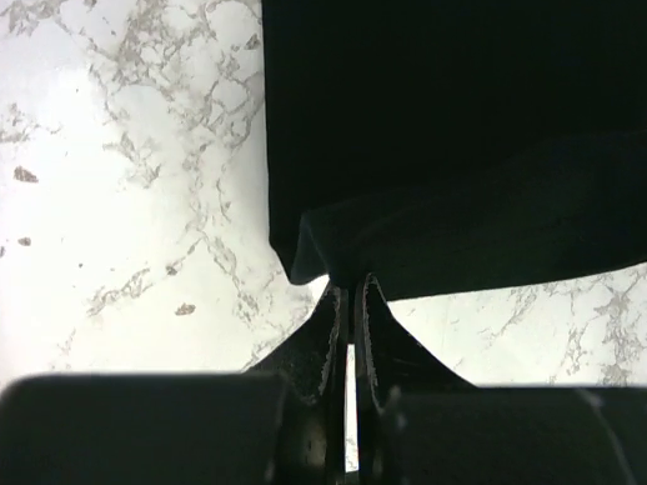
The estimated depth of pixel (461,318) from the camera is 0.33m.
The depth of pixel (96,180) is 0.25m.
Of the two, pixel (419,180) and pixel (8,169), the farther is pixel (419,180).
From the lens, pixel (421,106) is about 0.27m away.
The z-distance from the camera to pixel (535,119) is 0.29m.
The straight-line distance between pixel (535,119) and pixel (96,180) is 0.25m.
